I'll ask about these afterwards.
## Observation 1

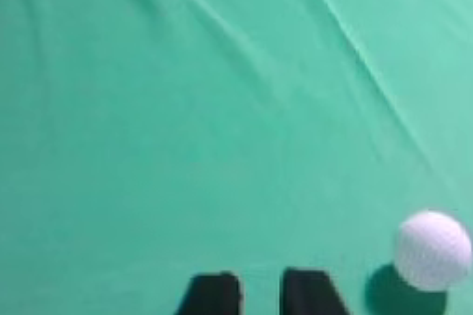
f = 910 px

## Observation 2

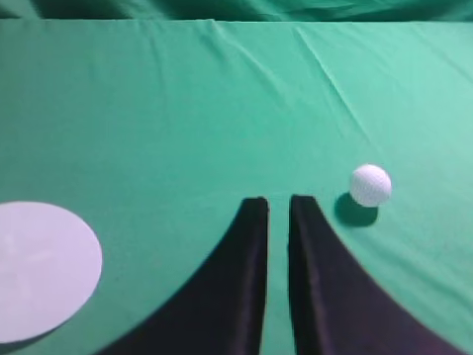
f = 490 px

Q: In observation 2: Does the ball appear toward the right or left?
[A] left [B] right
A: B
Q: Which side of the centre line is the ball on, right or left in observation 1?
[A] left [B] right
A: B
